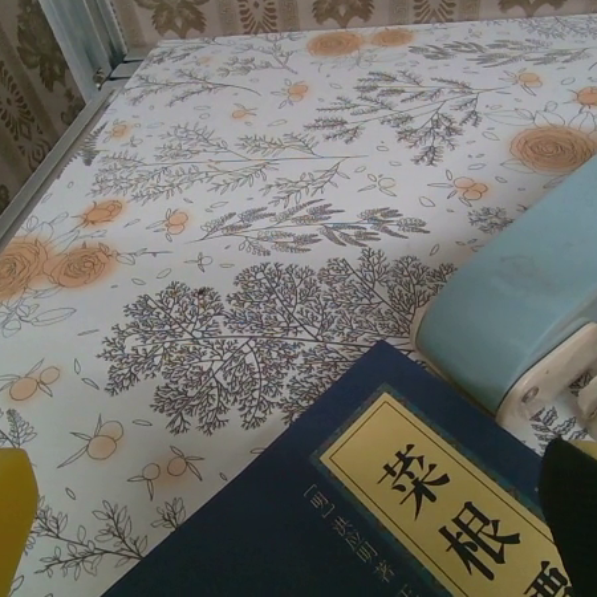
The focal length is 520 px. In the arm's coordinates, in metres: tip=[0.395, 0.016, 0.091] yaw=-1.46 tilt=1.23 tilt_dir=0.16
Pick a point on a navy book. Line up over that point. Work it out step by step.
Navy book: pixel (396, 491)
Spot straight below the gripper: (319, 568)
Error right in the picture ≈ 0.022 m
Error up in the picture ≈ 0.019 m
Picture right, in the arm's axes = (cos(yaw), sin(yaw)) = (cos(-1.46), sin(-1.46)) = (0.111, -0.994)
Picture up, in the arm's axes = (-sin(yaw), cos(yaw)) = (0.994, 0.111)
Move = error right × picture right + error up × picture up = 0.022 × (0.111, -0.994) + 0.019 × (0.994, 0.111) = (0.021, -0.020) m
Goal = tip + move = (0.395, 0.016) + (0.021, -0.020) = (0.416, -0.004) m
Distance to move = √(0.021² + (-0.020)²) = 0.029 m
Lined up already (within 0.02 m)? 0.029 ≥ 0.02, so no
